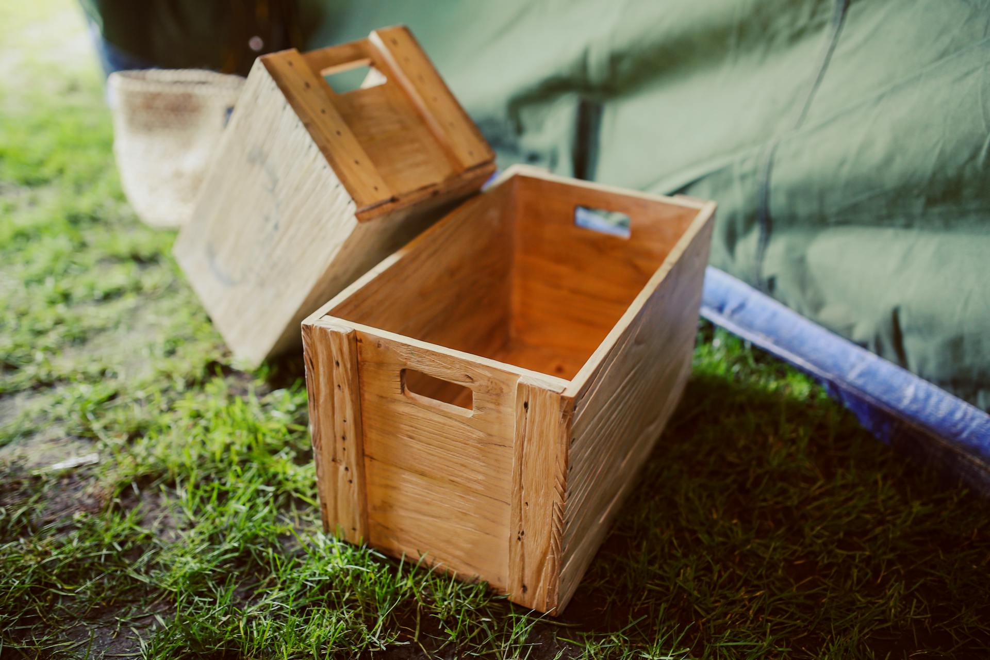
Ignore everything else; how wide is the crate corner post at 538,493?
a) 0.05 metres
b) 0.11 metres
a

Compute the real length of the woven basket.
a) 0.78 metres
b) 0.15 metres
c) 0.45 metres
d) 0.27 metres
d

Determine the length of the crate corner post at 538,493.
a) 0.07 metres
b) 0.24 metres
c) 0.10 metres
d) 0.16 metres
b

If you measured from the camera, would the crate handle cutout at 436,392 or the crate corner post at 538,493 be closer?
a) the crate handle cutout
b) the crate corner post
b

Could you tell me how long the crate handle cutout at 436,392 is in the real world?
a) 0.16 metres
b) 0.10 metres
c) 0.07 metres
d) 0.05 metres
b

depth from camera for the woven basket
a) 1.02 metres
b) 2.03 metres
b

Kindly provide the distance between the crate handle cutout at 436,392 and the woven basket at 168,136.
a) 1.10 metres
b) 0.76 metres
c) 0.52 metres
b

